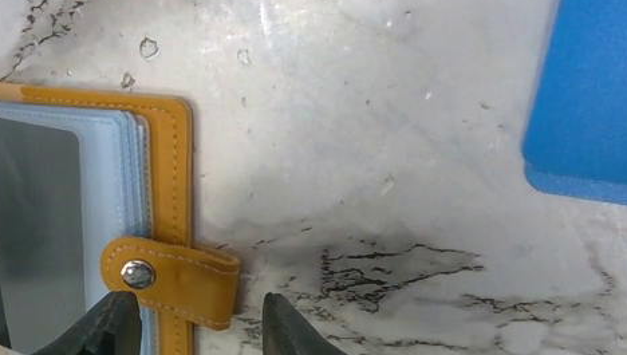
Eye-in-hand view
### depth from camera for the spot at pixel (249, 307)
~16.7 cm

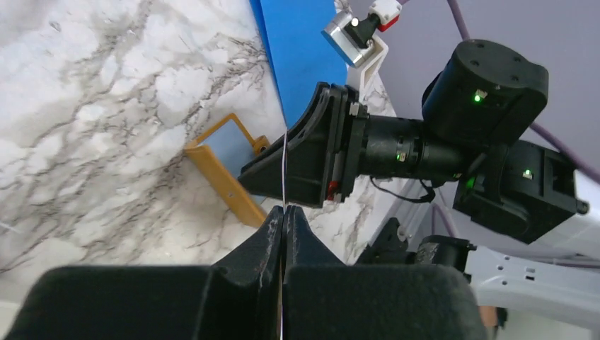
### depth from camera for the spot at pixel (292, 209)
~13.5 cm

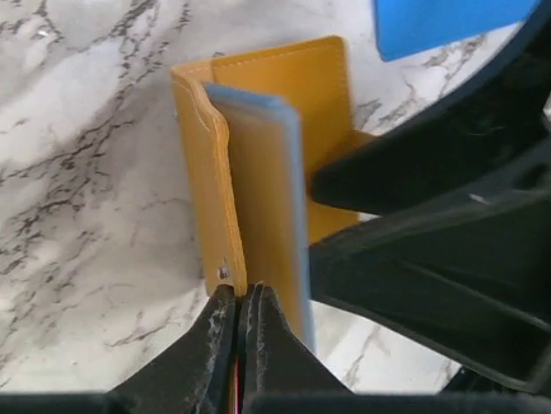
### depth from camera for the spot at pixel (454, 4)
~31.9 cm

